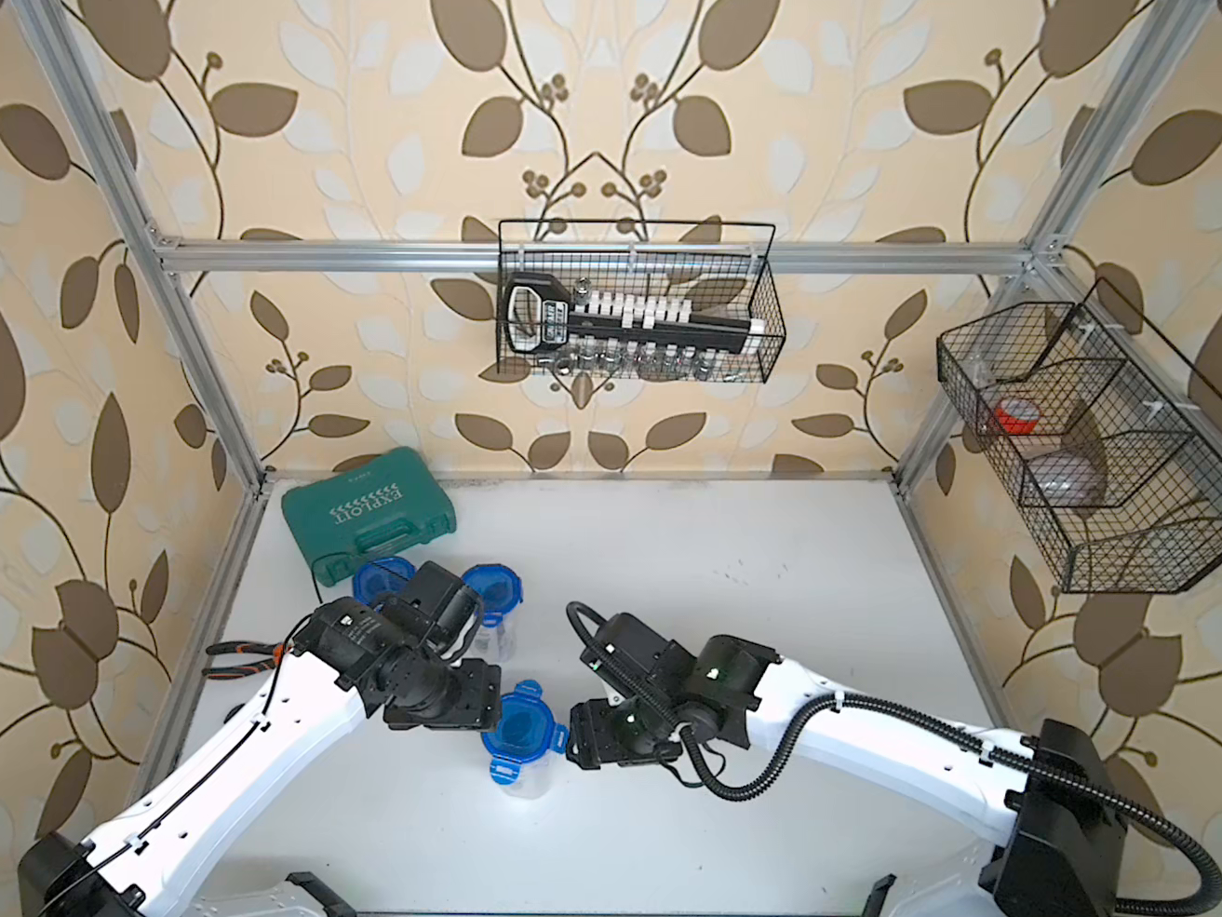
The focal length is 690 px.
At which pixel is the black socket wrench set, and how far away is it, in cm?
(587, 330), 87.3 cm
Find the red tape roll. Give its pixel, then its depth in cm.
(1016, 415), 82.7 cm
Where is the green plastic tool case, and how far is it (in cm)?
(391, 505), 113.2 cm
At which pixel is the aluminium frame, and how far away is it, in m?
(172, 265), 0.952 m
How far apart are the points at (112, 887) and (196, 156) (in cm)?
85.1
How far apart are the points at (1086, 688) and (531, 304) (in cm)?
85.7
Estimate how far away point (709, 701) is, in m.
0.55
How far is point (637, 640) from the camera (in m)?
0.61
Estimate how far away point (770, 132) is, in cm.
83.6
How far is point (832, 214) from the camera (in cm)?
90.6
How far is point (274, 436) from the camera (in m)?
1.22
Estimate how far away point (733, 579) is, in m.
1.10
